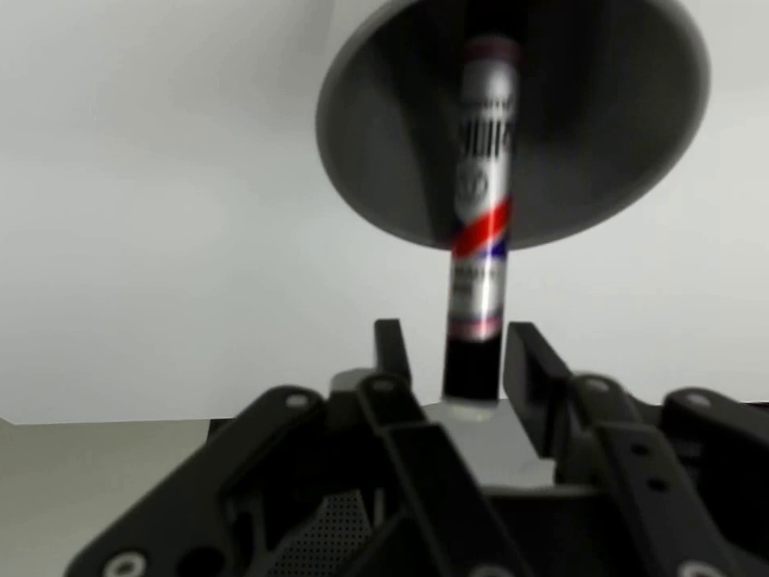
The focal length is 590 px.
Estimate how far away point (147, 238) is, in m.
0.393
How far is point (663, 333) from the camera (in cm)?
45.9
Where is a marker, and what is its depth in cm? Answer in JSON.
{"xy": [499, 62], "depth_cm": 15.7}
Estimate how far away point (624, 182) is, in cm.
15.0
